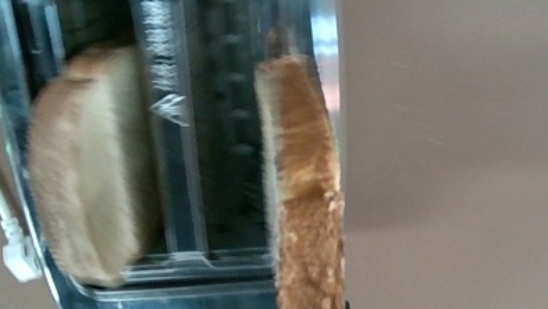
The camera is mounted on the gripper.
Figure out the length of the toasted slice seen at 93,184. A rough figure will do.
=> 10 centimeters
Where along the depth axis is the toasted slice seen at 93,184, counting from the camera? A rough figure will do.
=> 23 centimeters
